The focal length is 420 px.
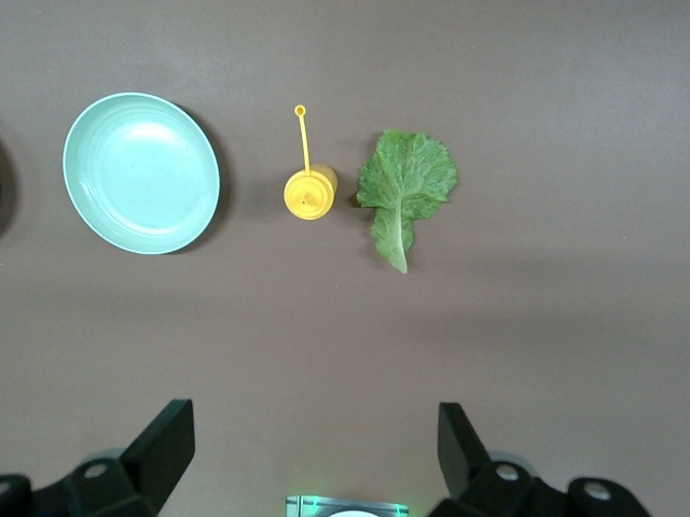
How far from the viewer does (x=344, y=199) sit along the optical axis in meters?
0.542

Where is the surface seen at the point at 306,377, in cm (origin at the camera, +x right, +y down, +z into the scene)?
(-6.0, 17.2, 61.0)

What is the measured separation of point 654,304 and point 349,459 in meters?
0.489

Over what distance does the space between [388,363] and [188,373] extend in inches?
11.69

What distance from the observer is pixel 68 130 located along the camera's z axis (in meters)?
0.532

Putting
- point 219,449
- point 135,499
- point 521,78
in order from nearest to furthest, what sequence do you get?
point 135,499 < point 521,78 < point 219,449

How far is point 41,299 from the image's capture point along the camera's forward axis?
0.596 m

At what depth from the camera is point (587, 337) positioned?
0.575 metres

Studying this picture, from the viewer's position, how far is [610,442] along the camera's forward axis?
2.020 feet

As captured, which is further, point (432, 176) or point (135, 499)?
point (432, 176)

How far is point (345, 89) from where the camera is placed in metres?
0.506

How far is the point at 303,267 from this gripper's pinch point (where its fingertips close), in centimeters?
40.9

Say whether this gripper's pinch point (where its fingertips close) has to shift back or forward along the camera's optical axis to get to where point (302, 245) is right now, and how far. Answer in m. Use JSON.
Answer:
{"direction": "forward", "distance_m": 0.395}

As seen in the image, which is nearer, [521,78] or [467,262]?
[521,78]

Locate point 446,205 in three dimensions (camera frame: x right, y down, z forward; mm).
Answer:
(128, -71, 538)

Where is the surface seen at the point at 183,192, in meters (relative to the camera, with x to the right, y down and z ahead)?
(-0.214, -0.089, 0.542)

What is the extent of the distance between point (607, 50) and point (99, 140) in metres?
0.627

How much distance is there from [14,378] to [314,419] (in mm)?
463

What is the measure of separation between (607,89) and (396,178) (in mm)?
272

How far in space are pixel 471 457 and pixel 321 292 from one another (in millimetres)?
467

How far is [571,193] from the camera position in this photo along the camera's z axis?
1.725 feet

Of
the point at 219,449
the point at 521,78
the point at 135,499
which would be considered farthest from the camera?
the point at 219,449

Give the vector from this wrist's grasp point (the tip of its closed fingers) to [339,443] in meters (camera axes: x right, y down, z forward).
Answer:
(-0.002, 0.221, 0.473)

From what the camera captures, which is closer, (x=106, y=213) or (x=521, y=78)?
(x=521, y=78)

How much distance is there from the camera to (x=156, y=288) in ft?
1.916

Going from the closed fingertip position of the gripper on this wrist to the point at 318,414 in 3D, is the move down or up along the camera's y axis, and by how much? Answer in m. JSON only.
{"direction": "down", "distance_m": 0.172}

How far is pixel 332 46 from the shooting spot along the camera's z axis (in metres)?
0.494
